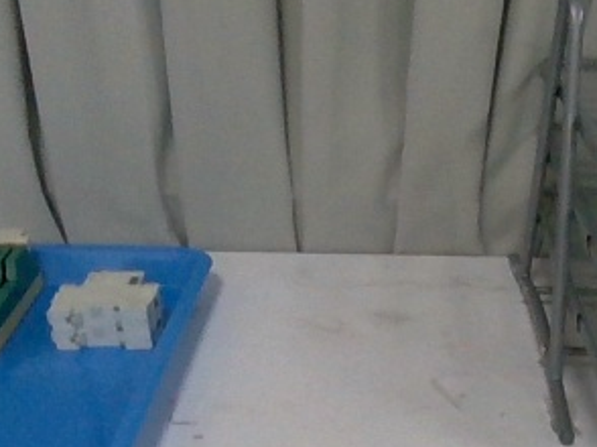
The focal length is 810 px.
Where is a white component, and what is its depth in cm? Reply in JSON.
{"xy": [114, 309], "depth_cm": 58.9}
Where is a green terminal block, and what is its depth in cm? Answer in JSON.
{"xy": [1, 285], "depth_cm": 62.8}
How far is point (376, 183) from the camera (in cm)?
71.3
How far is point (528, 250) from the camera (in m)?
0.706
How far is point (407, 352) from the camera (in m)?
0.621
